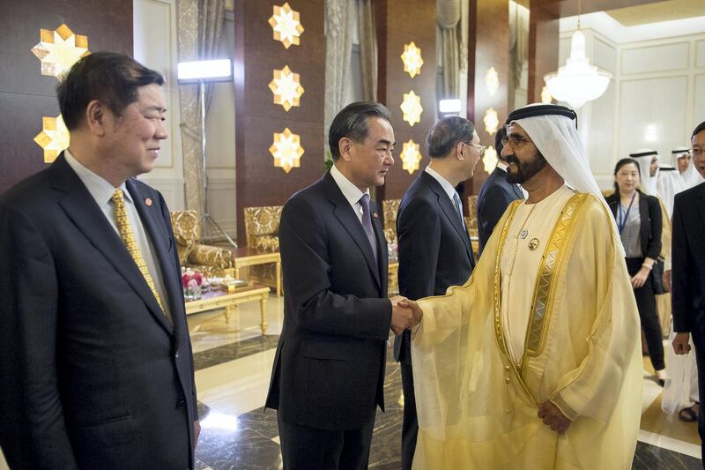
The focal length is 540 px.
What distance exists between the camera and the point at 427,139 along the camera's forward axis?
2.46 m

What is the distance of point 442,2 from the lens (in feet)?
33.1

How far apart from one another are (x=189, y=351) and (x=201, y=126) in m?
6.29

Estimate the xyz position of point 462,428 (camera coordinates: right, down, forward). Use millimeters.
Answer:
(368, 647, 1821)

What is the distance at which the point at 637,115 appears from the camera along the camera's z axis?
12.1m

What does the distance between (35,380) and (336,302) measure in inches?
28.9

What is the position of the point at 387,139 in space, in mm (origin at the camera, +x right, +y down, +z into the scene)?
(110, -300, 1713)

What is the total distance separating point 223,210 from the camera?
7.84 metres

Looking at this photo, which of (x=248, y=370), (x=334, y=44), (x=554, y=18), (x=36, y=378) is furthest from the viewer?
(x=554, y=18)

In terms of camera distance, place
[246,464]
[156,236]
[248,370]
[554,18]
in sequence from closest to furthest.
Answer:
[156,236] < [246,464] < [248,370] < [554,18]

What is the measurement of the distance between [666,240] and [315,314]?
3523 mm

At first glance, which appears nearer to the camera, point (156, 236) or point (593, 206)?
point (156, 236)

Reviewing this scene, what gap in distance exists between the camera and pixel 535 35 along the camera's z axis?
974cm

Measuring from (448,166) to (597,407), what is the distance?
1.15 metres

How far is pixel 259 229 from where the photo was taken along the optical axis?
6238 mm

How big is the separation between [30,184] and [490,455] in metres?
1.53

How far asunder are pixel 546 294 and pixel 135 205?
46.1 inches

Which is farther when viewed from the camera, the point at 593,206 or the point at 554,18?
the point at 554,18

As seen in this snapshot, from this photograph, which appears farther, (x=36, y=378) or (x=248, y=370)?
(x=248, y=370)

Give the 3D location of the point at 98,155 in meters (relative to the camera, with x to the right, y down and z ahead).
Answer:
(-0.54, -0.17, 1.16)

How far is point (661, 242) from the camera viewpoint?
3607 millimetres

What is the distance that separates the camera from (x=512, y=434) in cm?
172

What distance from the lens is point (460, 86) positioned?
36.6 ft
